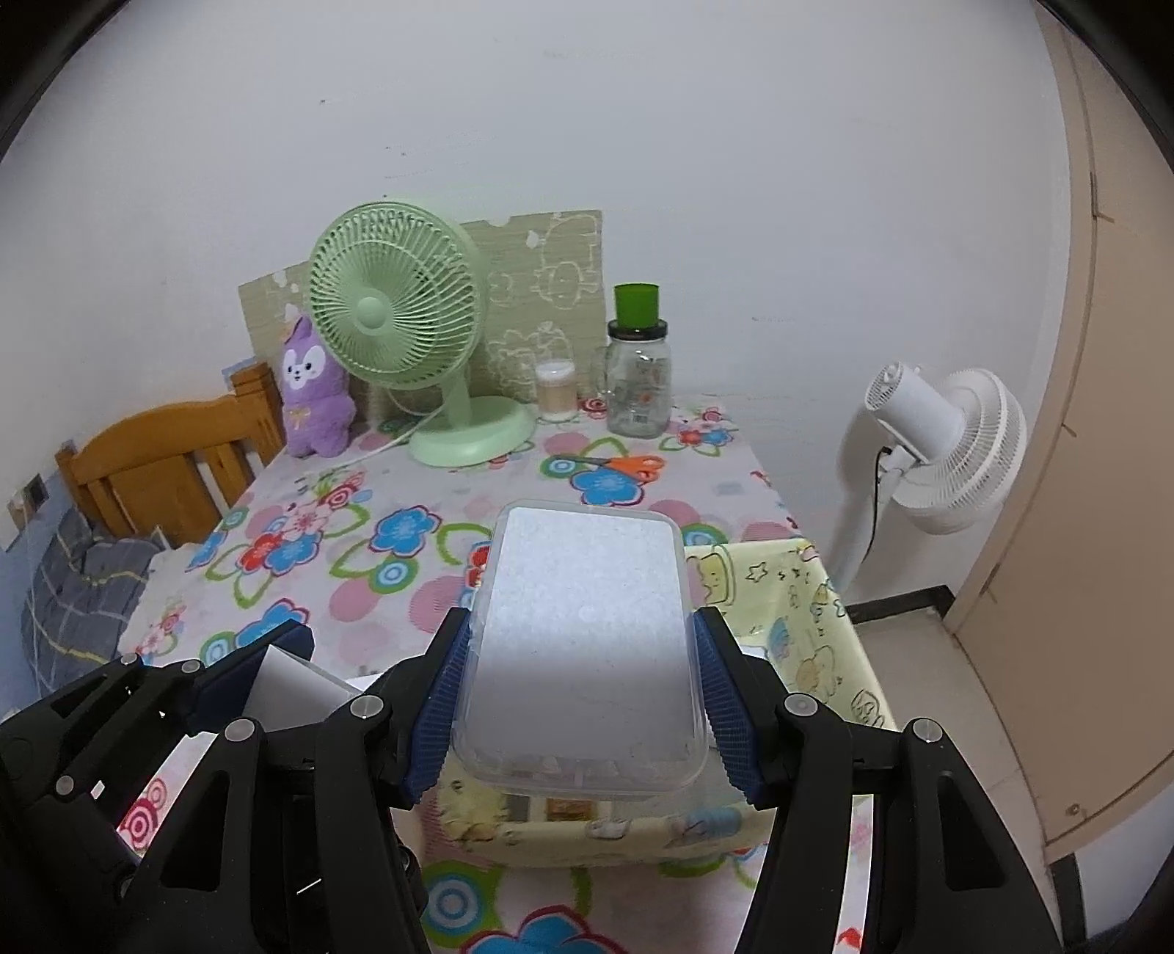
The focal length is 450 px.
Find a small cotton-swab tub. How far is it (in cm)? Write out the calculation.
Pixel: (555, 388)
Opposite edges: (553, 358), (559, 419)
Apparent size = √((559 - 553)² + (419 - 358)²) = 61 px
Physical size ≈ 8.4 cm
Distance = focal length · physical size / apparent size = 450 · 8.4 / 61 = 62.0 cm
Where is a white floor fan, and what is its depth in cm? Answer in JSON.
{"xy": [946, 448], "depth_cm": 51.2}
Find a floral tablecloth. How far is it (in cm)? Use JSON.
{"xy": [352, 557], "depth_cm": 40.8}
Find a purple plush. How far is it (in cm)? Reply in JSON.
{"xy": [312, 388], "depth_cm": 54.2}
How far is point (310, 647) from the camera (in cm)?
13.4
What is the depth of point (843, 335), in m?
0.62
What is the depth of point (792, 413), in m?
0.70
